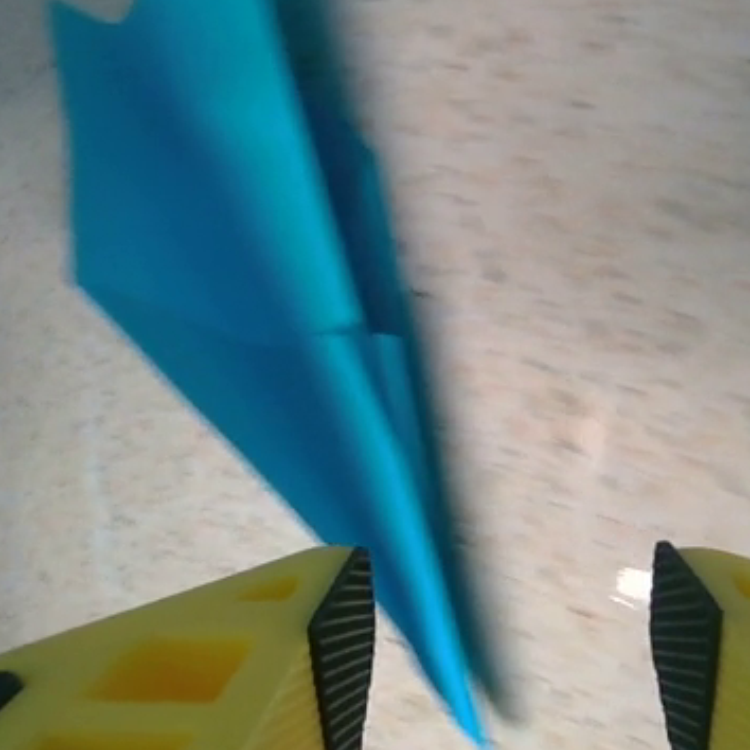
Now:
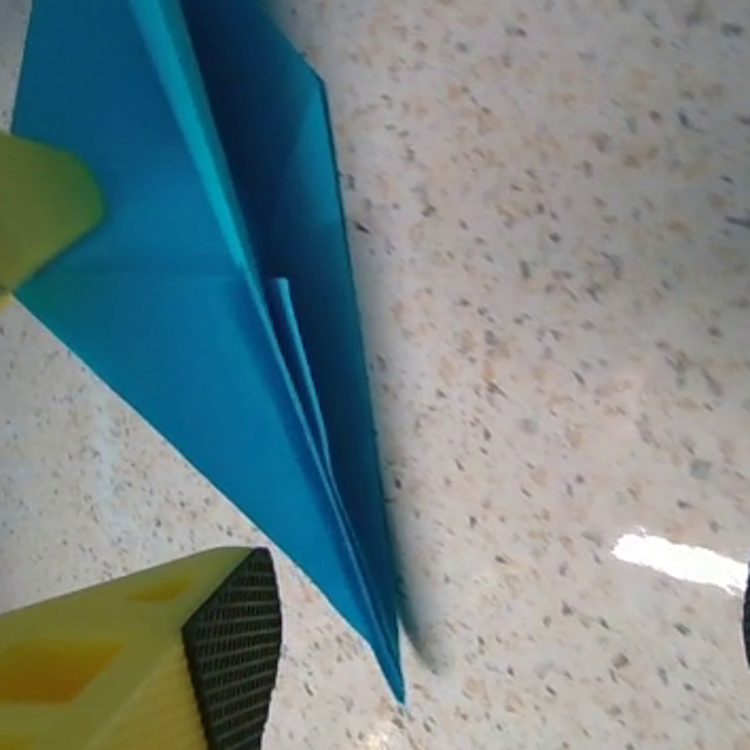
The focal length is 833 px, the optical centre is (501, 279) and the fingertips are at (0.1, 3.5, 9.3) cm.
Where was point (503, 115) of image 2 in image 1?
[571, 184]
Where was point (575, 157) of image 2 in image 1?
[648, 222]
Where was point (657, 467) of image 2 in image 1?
[738, 514]
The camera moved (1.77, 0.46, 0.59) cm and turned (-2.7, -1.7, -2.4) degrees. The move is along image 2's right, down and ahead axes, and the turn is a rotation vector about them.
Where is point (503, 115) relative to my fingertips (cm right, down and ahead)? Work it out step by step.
In image 1: (571, 184)
Lens distortion: small
Without the rotation = (571, 184) rotated by (2.7, 1.7, 2.4) degrees = (601, 147)
Parallax in x = 601 - 503 = 98 px
Pixels from centre = 601 - 501 = 100 px
Depth = (focal length * move right - pixels from centre * move ahead) / parallax = (833 * 1.77 - 100 * 0.59) / 98 = (1474.41 - 59) / 98 = 1415.41 / 98 = 14.4 cm
Right of the camera = (x - centre x) * depth / focal length = (503 - 501) * 14.4 / 833 = 0.0 cm
Down from the camera = (y - centre y) * depth / focal length = (115 - 279) * 14.4 / 833 = -2.8 cm
From the fingertips = (right, down, depth) - fingertips = (0.0, -2.8, 14.4) - (0.1, 3.5, 9.3) = (-0.1, -6.3, 5.1) cm
Is that point where the fingertips would close? no
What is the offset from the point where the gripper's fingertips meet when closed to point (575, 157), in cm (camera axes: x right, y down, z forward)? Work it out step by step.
In image 1: (648, 222)
Lens distortion: small
Without the rotation = (648, 222) rotated by (2.7, 1.7, 2.4) degrees = (677, 189)
Parallax in x = 677 - 575 = 102 px
Pixels from centre = 677 - 501 = 176 px
Depth = (focal length * move right - pixels from centre * move ahead) / parallax = (833 * 1.77 - 176 * 0.59) / 102 = (1474.41 - 103.84) / 102 = 1370.57 / 102 = 13.4 cm
Right of the camera = (x - centre x) * depth / focal length = (575 - 501) * 13.4 / 833 = 1.2 cm
Down from the camera = (y - centre y) * depth / focal length = (157 - 279) * 13.4 / 833 = -2.0 cm
From the fingertips = (right, down, depth) - fingertips = (1.2, -2.0, 13.4) - (0.1, 3.5, 9.3) = (1.1, -5.5, 4.1) cm
Is that point where the fingertips would close? no
